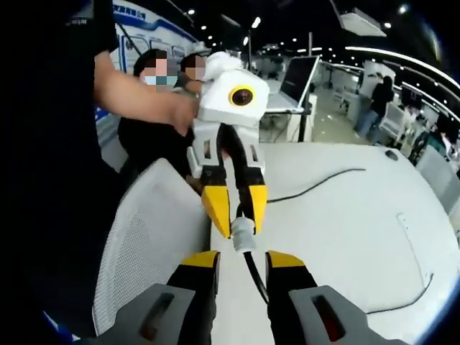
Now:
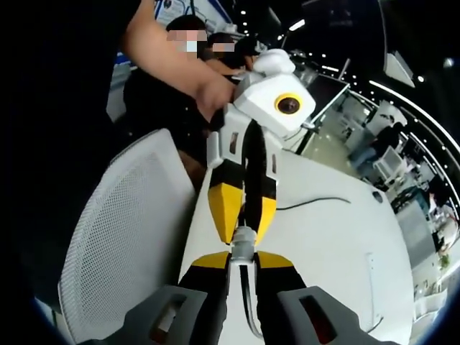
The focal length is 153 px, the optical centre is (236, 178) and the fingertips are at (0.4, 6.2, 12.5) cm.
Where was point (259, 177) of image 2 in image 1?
[241, 170]
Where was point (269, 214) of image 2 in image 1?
[260, 199]
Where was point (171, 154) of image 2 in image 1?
[174, 178]
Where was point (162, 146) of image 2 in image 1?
[163, 174]
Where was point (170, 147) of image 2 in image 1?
[171, 172]
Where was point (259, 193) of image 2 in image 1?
[246, 184]
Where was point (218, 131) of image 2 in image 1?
[191, 144]
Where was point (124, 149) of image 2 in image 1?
[129, 187]
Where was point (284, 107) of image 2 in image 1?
[239, 100]
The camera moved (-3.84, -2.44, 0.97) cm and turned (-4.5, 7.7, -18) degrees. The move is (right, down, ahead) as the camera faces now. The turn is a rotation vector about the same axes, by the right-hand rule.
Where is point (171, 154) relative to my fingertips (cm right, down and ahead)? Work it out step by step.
In image 1: (174, 178)
Lens distortion: small
Corrected for the turn = (174, 178) rotated by (4.5, -7.7, 18) degrees = (154, 142)
Disparity in x = 154 - 171 = -17 px
Pixels from centre = 154 - 236 = -82 px
Depth = (focal length * move right - pixels from centre * move ahead) / disparity = (153 * (-3.84) - (-82) * 0.97) / (-17) = (-587.52 - (-79.54)) / (-17) = -507.98 / (-17) = 29.9 cm
Right of the camera ~ -13.8 cm
Down from the camera ~ -5.1 cm
Offset = (right, down, depth) - fingertips = (-13.8, -5.1, 29.9) - (0.4, 6.2, 12.5) = (-14.2, -11.3, 17.4) cm
Between the fingers? no
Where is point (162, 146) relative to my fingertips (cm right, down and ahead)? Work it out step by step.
In image 1: (163, 174)
Lens distortion: small
Corrected for the turn = (163, 174) rotated by (4.5, -7.7, 18) degrees = (143, 134)
Disparity in x = 143 - 162 = -19 px
Pixels from centre = 143 - 236 = -93 px
Depth = (focal length * move right - pixels from centre * move ahead) / disparity = (153 * (-3.84) - (-93) * 0.97) / (-19) = (-587.52 - (-90.21)) / (-19) = -497.31 / (-19) = 26.2 cm
Right of the camera ~ -14.2 cm
Down from the camera ~ -6.0 cm
Offset = (right, down, depth) - fingertips = (-14.2, -6.0, 26.2) - (0.4, 6.2, 12.5) = (-14.6, -12.2, 13.7) cm
Between the fingers? no
